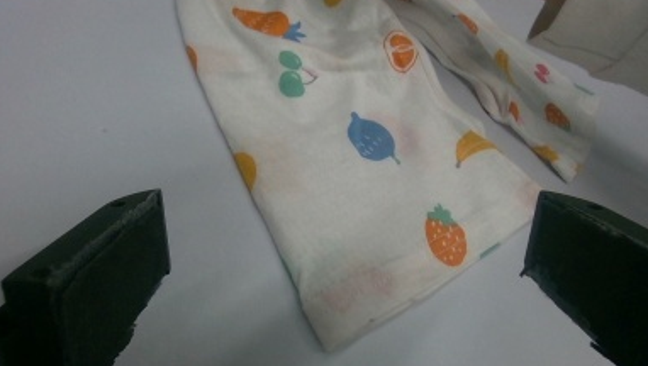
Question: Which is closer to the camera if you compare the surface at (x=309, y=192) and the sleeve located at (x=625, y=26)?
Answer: surface at (x=309, y=192)

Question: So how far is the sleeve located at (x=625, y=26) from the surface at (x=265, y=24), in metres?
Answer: 0.193

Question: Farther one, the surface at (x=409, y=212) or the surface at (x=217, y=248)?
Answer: surface at (x=409, y=212)

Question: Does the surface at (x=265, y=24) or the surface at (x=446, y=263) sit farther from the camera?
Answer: surface at (x=265, y=24)

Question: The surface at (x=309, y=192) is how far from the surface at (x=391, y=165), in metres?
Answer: 0.050

